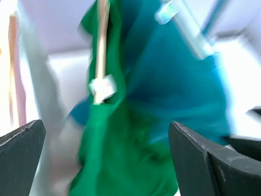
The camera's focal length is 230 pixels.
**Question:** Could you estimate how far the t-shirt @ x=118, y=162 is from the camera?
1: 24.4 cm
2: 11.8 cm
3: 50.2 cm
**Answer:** 3

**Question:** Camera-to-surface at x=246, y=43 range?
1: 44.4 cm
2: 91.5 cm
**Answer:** 2

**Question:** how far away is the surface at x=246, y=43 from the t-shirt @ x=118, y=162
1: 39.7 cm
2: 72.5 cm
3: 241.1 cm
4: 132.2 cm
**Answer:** 2

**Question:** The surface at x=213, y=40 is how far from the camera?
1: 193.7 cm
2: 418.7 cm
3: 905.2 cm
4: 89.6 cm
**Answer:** 4

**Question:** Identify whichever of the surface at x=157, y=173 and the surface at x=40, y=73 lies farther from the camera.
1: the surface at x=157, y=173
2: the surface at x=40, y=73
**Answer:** 1

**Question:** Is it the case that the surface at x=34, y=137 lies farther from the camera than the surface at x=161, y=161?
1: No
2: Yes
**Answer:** 1

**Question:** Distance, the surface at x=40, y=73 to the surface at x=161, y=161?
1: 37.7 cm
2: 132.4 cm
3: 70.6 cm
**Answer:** 1

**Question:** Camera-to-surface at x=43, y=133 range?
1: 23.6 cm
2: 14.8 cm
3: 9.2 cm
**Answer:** 2

